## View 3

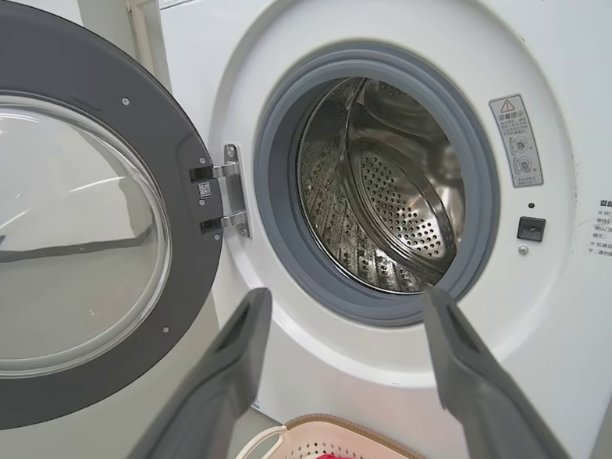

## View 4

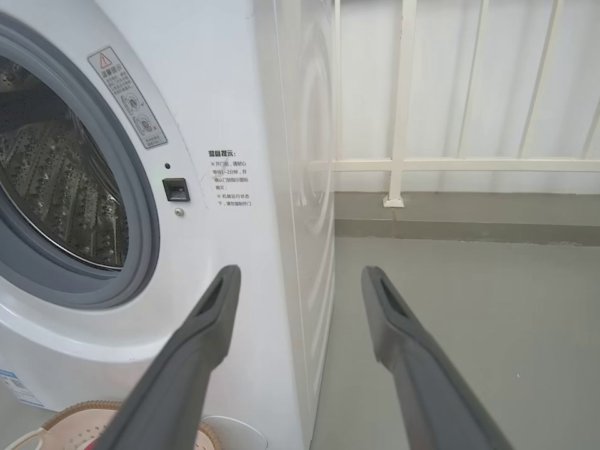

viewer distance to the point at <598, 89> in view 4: 1.00 m
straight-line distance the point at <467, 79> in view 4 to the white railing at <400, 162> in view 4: 0.35 m
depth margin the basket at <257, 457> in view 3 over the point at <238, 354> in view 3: 0.44 m
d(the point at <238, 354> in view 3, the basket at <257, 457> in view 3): 0.54 m
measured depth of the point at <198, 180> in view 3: 0.56 m
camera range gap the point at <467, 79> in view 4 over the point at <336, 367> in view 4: 0.44 m
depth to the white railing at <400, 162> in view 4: 1.14 m
